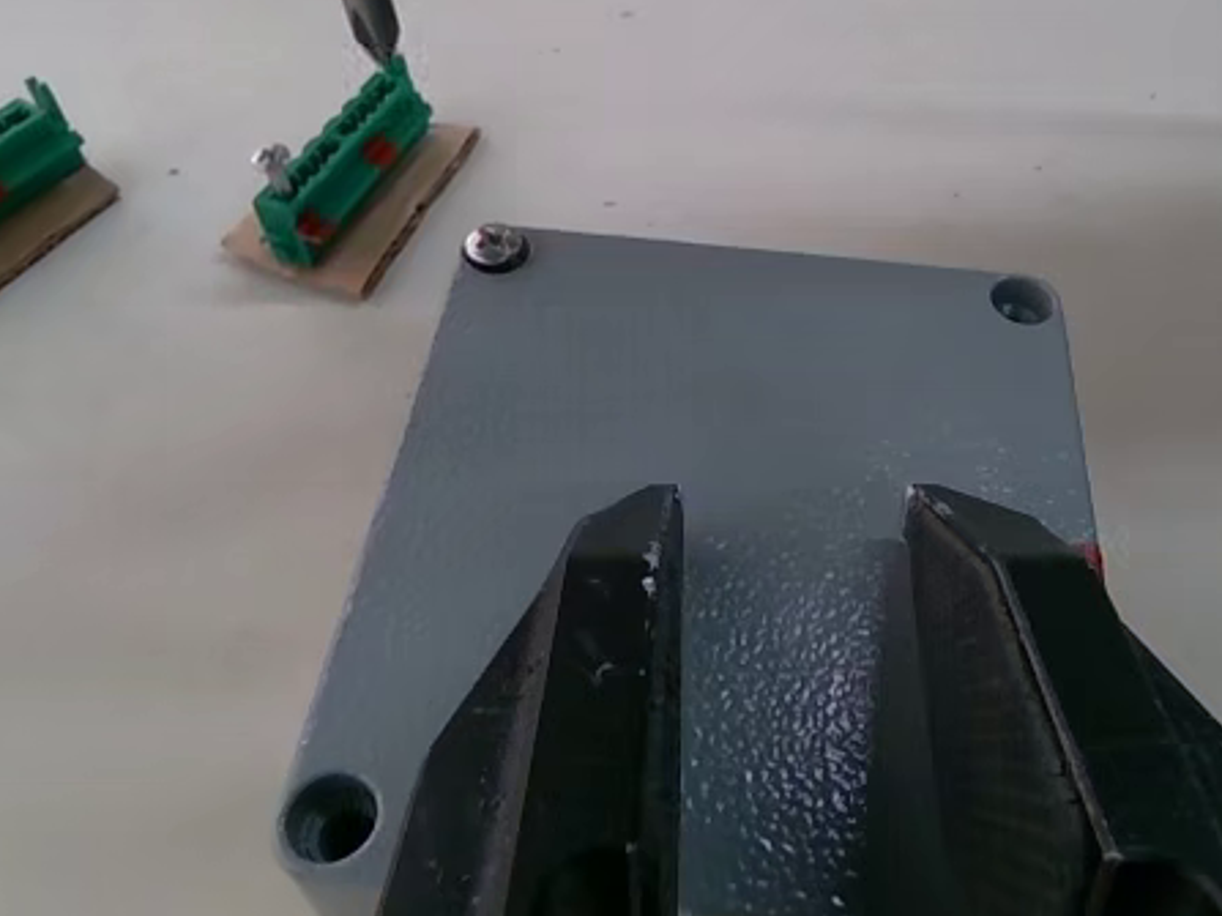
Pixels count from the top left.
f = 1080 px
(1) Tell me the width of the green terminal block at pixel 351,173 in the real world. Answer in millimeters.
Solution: 15 mm
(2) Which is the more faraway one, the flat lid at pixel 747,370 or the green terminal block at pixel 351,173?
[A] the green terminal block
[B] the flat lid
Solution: A
